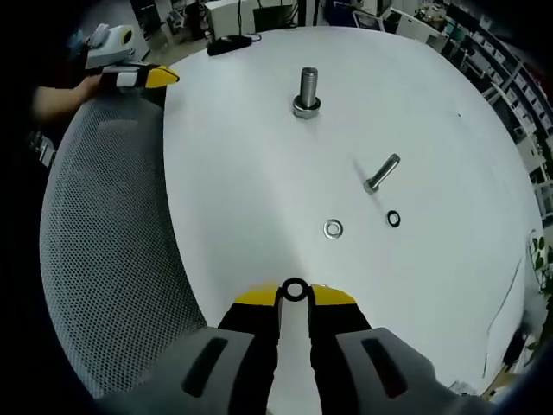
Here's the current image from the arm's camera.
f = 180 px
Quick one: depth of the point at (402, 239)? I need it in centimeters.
16.9 centimeters

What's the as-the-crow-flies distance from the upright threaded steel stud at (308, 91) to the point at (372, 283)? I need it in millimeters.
218 millimeters

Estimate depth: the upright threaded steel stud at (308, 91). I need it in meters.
0.177 meters

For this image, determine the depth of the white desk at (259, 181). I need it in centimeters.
19.0 centimeters

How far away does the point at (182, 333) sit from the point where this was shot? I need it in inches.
5.5 inches

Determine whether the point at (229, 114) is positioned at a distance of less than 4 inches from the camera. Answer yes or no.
no

